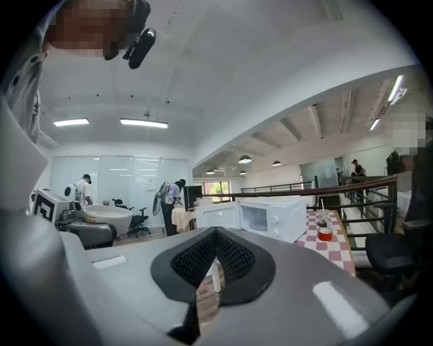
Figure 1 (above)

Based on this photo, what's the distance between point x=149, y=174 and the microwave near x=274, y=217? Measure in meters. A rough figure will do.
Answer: approx. 3.8 metres
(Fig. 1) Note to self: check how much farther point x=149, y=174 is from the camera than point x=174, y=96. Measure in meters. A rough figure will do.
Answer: approx. 0.8 metres
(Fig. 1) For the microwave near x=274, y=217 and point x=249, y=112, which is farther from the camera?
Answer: point x=249, y=112
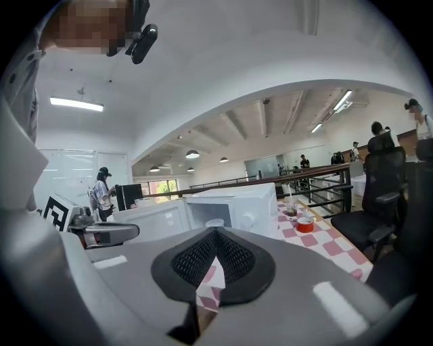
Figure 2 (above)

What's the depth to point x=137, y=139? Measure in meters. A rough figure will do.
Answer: approx. 2.7 metres
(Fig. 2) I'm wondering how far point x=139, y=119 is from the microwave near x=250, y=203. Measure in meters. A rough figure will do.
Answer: approx. 4.0 metres
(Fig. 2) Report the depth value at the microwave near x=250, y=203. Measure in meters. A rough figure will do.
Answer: approx. 0.3 metres
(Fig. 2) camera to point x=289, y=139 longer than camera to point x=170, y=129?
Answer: yep
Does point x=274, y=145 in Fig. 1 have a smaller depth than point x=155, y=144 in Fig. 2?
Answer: nope
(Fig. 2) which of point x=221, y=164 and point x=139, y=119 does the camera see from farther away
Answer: point x=221, y=164
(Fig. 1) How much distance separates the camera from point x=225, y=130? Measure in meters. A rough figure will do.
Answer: approx. 2.4 metres
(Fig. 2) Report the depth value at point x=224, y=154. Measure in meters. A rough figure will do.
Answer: approx. 6.4 metres
